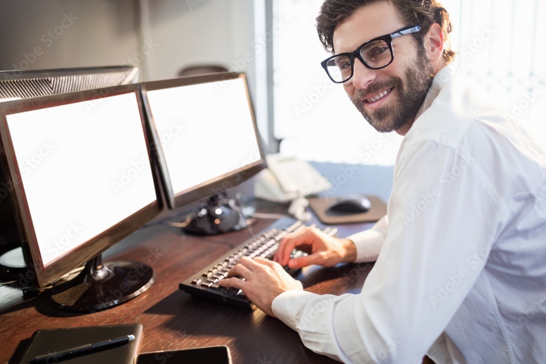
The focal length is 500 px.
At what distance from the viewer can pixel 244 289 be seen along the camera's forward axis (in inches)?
41.9

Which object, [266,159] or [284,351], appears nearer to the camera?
[284,351]

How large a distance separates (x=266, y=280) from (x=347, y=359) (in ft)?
0.90

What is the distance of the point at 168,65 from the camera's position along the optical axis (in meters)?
3.58

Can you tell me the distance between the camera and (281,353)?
91 cm

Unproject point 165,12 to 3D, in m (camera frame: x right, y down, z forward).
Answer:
(-0.74, -1.17, 3.46)

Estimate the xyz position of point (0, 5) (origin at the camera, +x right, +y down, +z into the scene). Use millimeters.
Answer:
(-2316, -1497, 4323)

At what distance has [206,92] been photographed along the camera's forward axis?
150 centimetres

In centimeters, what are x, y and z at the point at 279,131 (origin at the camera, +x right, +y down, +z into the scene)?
(5, -35, 346)

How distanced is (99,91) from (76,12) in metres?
3.14

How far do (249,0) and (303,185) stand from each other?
69.8 inches

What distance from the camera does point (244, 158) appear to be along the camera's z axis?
1.64 meters

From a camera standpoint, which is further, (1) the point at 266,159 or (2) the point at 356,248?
(1) the point at 266,159

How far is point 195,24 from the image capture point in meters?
3.37

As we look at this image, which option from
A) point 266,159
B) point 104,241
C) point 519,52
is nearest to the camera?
point 104,241

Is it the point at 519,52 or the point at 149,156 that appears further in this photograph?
the point at 519,52

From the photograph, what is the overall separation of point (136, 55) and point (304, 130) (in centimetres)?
138

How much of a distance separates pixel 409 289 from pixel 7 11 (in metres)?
4.56

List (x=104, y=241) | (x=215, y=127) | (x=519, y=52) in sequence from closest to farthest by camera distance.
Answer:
1. (x=104, y=241)
2. (x=215, y=127)
3. (x=519, y=52)

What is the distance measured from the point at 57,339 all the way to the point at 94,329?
0.07 meters

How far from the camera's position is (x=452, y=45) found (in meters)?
1.45

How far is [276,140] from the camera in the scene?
11.3 feet

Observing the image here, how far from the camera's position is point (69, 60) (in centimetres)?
403
